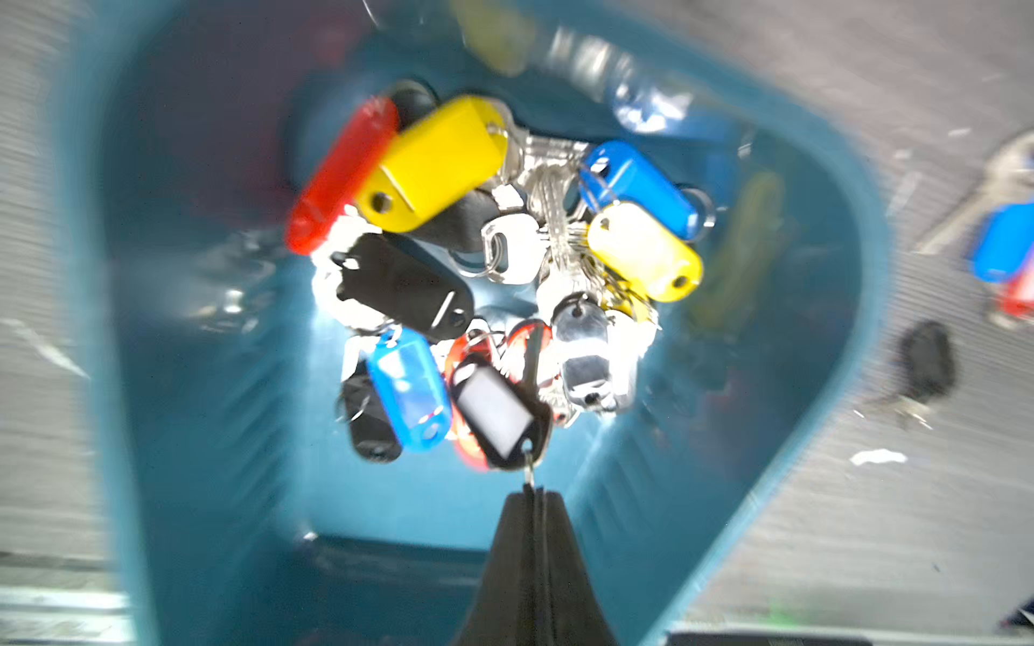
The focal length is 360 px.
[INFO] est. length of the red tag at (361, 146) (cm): 4.9
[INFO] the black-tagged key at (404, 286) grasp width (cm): 2.0
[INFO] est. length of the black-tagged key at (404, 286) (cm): 4.7
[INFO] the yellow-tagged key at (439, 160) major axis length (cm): 4.8
